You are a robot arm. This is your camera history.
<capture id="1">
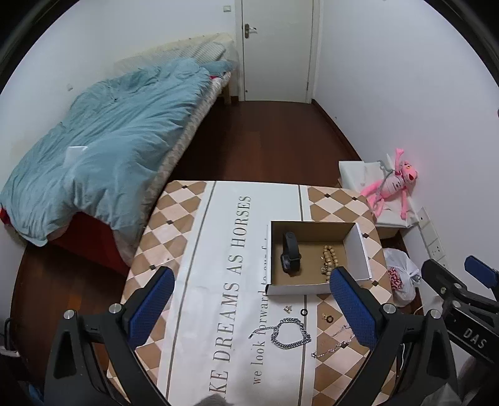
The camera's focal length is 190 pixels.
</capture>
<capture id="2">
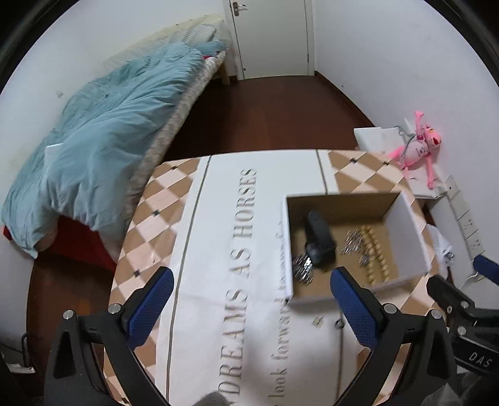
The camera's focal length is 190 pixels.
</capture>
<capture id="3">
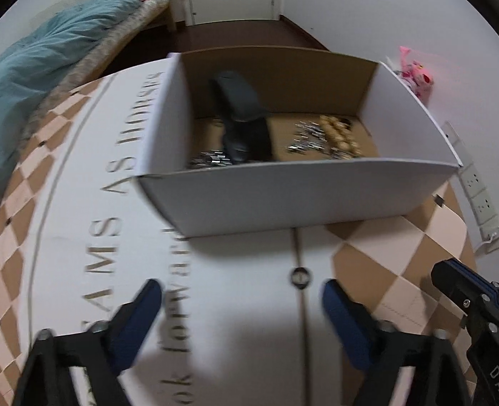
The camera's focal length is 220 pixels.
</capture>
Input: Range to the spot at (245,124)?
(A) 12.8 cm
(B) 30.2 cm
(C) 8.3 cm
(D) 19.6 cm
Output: A
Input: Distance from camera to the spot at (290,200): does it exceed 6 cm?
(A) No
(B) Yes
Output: B
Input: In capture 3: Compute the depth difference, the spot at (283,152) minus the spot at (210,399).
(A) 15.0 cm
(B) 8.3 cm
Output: B
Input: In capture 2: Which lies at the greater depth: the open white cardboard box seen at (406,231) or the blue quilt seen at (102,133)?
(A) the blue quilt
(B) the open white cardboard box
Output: A
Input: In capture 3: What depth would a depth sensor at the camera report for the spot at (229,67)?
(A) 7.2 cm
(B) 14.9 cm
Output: B
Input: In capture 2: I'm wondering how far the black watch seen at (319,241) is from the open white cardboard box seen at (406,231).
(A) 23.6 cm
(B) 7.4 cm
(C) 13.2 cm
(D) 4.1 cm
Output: C
